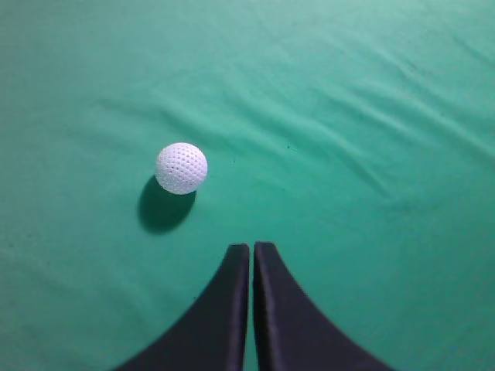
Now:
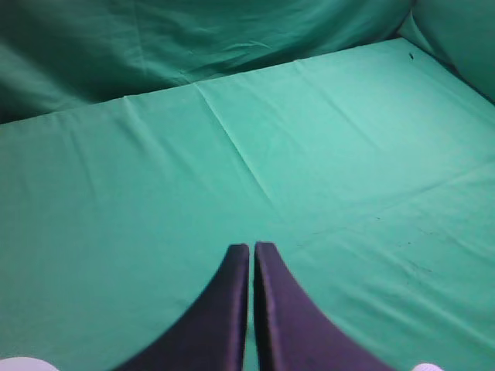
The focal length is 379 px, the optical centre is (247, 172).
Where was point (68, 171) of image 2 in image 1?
out of view
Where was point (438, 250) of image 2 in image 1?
[441, 50]
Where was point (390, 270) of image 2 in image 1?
[384, 71]
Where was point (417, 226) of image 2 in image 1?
[419, 22]
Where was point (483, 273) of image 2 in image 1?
[489, 78]
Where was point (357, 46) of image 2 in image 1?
out of view
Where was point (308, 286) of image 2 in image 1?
[283, 86]
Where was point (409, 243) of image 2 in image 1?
[409, 41]
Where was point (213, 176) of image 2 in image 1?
out of view
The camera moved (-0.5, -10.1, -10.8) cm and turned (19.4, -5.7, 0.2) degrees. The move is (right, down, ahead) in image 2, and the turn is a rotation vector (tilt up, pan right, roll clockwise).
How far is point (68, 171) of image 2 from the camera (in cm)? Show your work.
In image 1: out of view, so can't triangulate
Depth ≈ 55.3 cm
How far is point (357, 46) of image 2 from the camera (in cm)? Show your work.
In image 1: out of view, so can't triangulate
Depth ≈ 90.1 cm
